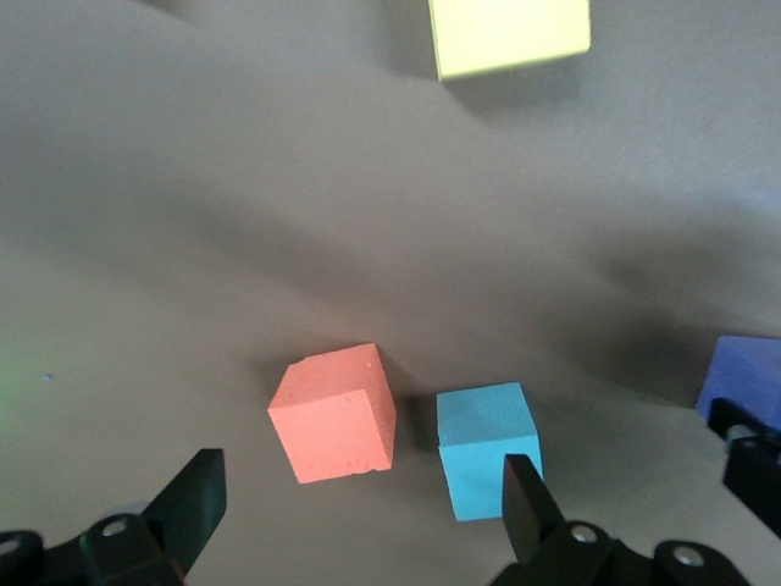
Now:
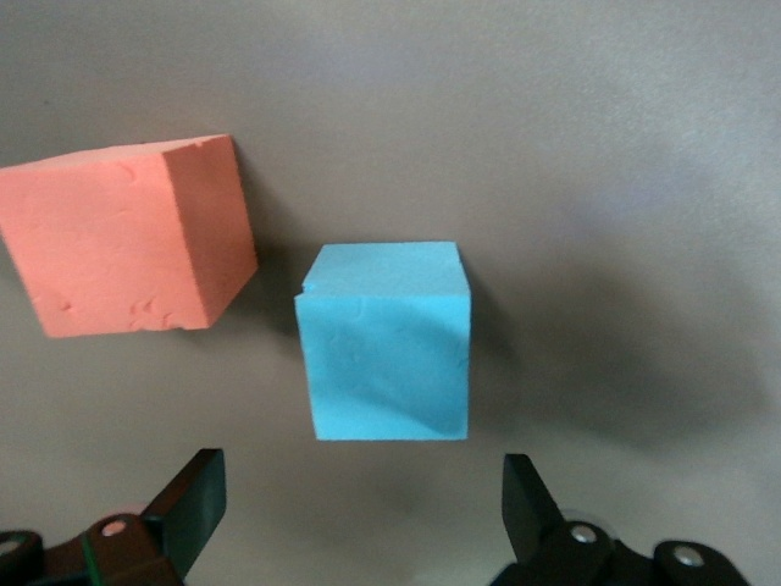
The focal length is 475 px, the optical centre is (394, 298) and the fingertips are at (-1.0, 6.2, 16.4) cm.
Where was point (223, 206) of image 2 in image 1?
[381, 389]
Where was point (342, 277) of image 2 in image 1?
[459, 426]
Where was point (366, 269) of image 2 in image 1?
[471, 416]
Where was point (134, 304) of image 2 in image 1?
[349, 461]
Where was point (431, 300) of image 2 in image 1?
[516, 441]
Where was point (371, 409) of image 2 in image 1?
[488, 501]
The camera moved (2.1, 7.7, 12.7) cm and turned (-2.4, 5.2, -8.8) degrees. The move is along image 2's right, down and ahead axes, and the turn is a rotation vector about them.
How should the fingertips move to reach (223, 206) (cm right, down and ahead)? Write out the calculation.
In image 1: (381, 389)
Lens distortion: small
With the camera's turn undone = (381, 389) rotated by (2.4, -5.2, 8.8) degrees = (326, 363)
Parallax in y = 363 − 206 = 157 px
Pixels from centre = 363 − 298 = 65 px
Depth = (focal length × move down − pixels from centre × move ahead) / parallax = (475 × 7.7 − 65 × 12.7) / 157 = (3657.5 − 825.5) / 157 = 2832 / 157 = 18.0 cm
Right of the camera = (x − centre x) × depth / focal length = (223 − 394) × 18.0 / 475 = -6.5 cm
Down from the camera = (y − centre y) × depth / focal length = (206 − 298) × 18.0 / 475 = -3.5 cm
From the fingertips = (right, down, depth) − fingertips = (-6.5, -3.5, 18.0) − (-1.0, 6.2, 16.4) = (-5.5, -9.7, 1.6) cm
Is that point where the fingertips would close? no
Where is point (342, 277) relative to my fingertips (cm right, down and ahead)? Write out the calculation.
In image 1: (459, 426)
Lens distortion: small
With the camera's turn undone = (459, 426) rotated by (2.4, -5.2, 8.8) degrees = (397, 409)
Parallax in y = 409 − 277 = 132 px
Pixels from centre = 409 − 298 = 111 px
Depth = (focal length × move down − pixels from centre × move ahead) / parallax = (475 × 7.7 − 111 × 12.7) / 132 = (3657.5 − 1409.7) / 132 = 2247.8 / 132 = 17.0 cm
Right of the camera = (x − centre x) × depth / focal length = (342 − 394) × 17.0 / 475 = -1.9 cm
Down from the camera = (y − centre y) × depth / focal length = (277 − 298) × 17.0 / 475 = -0.8 cm
From the fingertips = (right, down, depth) − fingertips = (-1.9, -0.8, 17.0) − (-1.0, 6.2, 16.4) = (-0.9, -7.0, 0.6) cm
Is that point where the fingertips would close? no
